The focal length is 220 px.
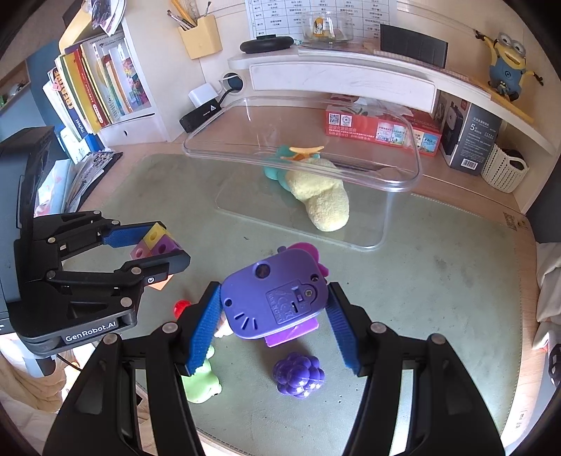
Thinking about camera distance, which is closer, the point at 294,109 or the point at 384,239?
the point at 384,239

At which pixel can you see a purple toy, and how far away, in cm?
[275,298], 10.4 cm

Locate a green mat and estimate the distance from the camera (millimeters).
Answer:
[438,281], 174 millimeters

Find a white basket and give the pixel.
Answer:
(503, 170)

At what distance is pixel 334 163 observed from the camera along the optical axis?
300 mm

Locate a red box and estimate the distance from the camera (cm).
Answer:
(382, 128), 29.9 cm

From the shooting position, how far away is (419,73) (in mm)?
159

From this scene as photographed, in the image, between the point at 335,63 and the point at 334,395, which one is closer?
the point at 334,395

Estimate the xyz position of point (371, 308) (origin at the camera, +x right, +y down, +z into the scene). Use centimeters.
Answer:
(8.9, 7.4, 17.4)

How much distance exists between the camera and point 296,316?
0.10 metres

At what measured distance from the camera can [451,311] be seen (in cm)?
15.2

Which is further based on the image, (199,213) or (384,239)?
(199,213)

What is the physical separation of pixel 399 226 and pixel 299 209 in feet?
0.40

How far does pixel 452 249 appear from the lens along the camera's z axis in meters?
0.19

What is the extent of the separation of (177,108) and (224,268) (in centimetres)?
40.9

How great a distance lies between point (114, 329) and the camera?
8.3cm

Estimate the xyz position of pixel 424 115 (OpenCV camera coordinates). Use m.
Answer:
(0.285, -0.215, 0.294)

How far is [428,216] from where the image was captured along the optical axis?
22.3 centimetres

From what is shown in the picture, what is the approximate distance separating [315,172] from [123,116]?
1.796 feet

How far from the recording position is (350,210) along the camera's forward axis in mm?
243

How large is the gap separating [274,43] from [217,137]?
18.8 cm

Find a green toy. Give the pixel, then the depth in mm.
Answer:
[200,381], 129 mm
